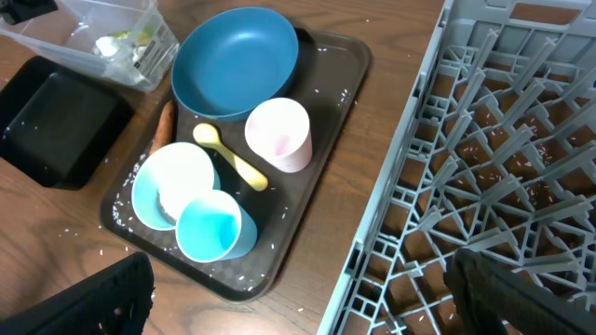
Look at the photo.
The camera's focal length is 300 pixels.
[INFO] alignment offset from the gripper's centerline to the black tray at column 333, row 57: Right 2.3 inches and up 1.2 inches.
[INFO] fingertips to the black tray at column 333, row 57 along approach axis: 16.8 inches.
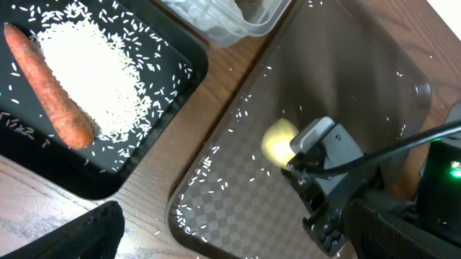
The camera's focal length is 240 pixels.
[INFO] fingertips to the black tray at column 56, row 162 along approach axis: 4.9 inches.
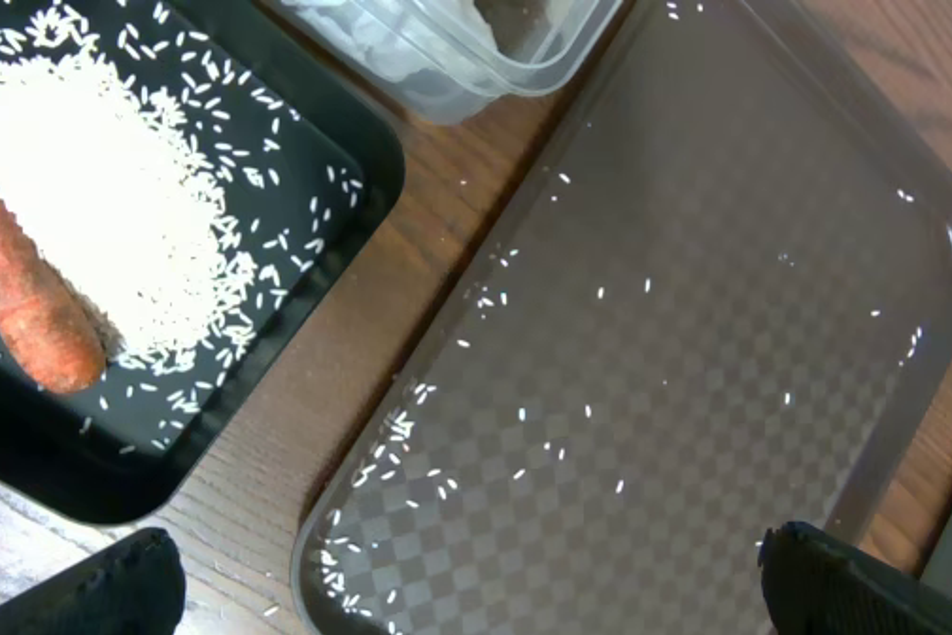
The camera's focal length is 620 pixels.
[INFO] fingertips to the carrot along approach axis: 5.1 inches.
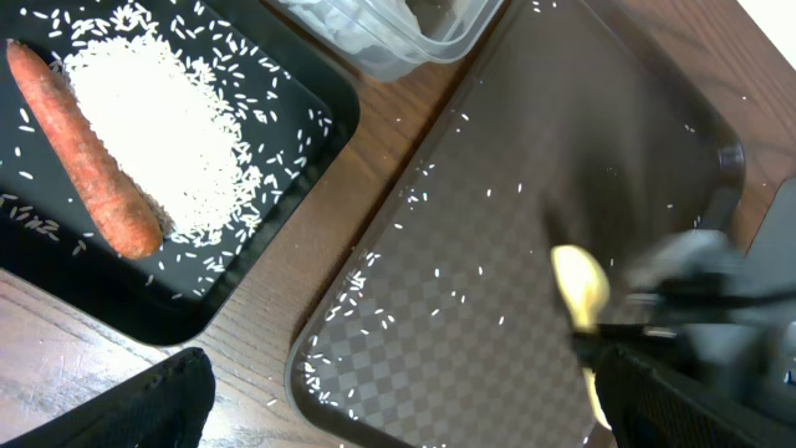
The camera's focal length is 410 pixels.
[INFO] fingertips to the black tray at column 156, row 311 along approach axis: 5.0 inches.
